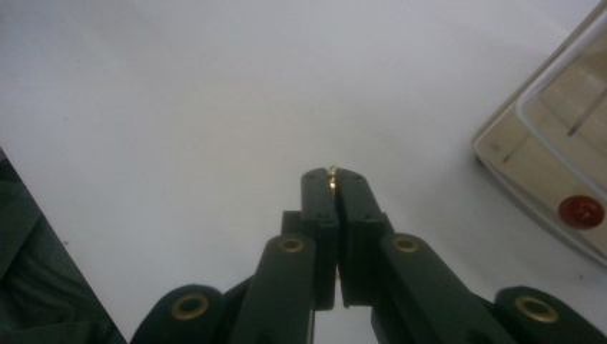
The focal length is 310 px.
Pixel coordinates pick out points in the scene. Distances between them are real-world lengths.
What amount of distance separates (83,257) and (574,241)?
31.3cm

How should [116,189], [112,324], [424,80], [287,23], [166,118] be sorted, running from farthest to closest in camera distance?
[287,23] → [424,80] → [166,118] → [116,189] → [112,324]

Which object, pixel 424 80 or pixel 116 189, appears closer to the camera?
pixel 116 189

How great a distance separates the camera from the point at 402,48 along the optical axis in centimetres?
27.7

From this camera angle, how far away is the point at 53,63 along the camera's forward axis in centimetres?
25.6

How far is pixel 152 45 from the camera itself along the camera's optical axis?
26.8cm

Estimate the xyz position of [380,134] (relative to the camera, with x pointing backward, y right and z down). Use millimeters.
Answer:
(-239, 59, -29)

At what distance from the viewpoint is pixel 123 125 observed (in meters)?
0.23

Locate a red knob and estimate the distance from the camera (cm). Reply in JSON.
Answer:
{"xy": [581, 212], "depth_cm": 15.3}

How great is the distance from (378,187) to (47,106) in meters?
0.26

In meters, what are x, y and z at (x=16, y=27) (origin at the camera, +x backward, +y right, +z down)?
(-0.271, -0.250, -0.126)

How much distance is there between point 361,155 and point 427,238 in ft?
0.24

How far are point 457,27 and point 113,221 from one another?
12.93 inches

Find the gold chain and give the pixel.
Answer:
[332,181]

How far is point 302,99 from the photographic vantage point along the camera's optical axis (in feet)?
0.82

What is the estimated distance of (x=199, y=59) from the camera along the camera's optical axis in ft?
0.86

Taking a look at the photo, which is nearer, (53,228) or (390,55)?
(53,228)

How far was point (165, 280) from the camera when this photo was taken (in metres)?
0.19

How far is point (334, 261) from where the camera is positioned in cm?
7.6
